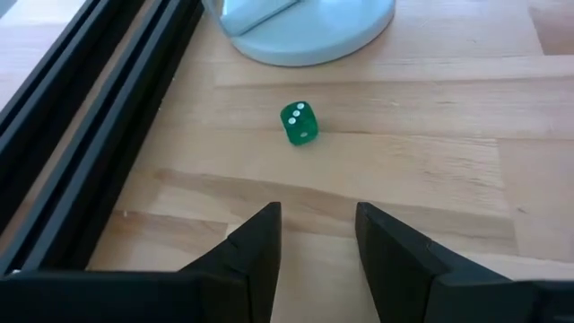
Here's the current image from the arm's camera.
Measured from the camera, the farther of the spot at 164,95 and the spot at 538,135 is the spot at 164,95.
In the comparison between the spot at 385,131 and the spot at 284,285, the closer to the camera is the spot at 284,285.
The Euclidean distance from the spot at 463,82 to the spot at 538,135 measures 3.8 cm.
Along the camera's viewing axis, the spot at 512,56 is 13.5 cm out.
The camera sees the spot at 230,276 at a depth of 5.6 cm.
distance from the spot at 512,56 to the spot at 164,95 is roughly 17.5 cm
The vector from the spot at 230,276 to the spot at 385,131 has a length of 9.6 cm.
